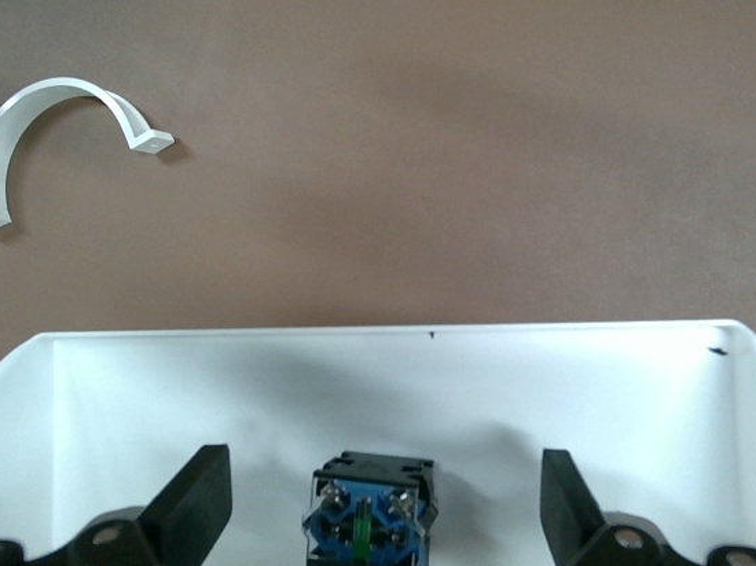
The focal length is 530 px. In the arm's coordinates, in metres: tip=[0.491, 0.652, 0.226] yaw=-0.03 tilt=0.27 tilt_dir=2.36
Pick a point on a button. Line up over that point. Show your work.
Button: pixel (371, 526)
Going straight down, the gripper lands at: (409, 437)
Offset right in the picture ≈ -0.004 m
Offset up in the picture ≈ -0.018 m
Picture right, in the arm's axes = (cos(yaw), sin(yaw)) = (cos(-0.03), sin(-0.03)) = (1.000, -0.030)
Picture up, in the arm's axes = (-sin(yaw), cos(yaw)) = (0.030, 1.000)
Move = offset right × picture right + offset up × picture up = -0.004 × (1.000, -0.030) + (-0.018) × (0.030, 1.000) = (-0.005, -0.018) m
Target = tip + move = (0.491, 0.652) + (-0.005, -0.018) = (0.486, 0.634) m
Distance to move = √((-0.005)² + (-0.018)²) = 0.019 m
Lined up before moving (within 0.02 m)? 0.019 < 0.02, so yes
